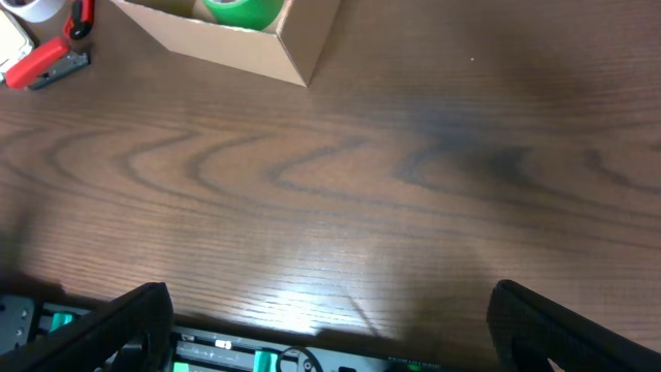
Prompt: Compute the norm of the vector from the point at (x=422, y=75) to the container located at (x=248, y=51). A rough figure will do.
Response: My estimate is 18 centimetres.

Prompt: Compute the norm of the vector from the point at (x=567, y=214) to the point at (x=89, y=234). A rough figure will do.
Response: My estimate is 51 centimetres.

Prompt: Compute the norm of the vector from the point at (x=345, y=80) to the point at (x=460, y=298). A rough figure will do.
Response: My estimate is 25 centimetres.

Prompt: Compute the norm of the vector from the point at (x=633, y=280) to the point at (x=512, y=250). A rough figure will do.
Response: My estimate is 9 centimetres.

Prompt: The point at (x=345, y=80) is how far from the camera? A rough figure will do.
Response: It's roughly 36 centimetres from the lens.

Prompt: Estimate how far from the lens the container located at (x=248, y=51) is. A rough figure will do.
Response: About 32 centimetres from the camera.

